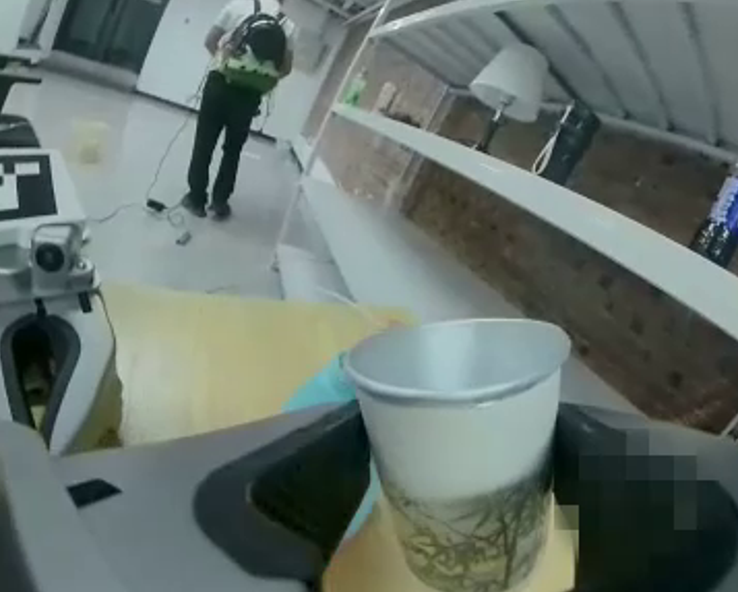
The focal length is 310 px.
How far does the camera sit from the container at (321,388)? -> Approx. 0.16m.
Report the depth value at the point at (302,15). -> Approx. 4.17m.
Give an estimate of the distance between the container at (321,388) and the point at (304,292). -> Approx. 1.33m.
distance the point at (259,162) and the point at (697,294) -> Approx. 4.34m.
What's the range from the camera to the point at (259,162)? -> Approx. 3.82m.
How far is the point at (317,226) from me, looking through this camera? -> Approx. 2.80m.
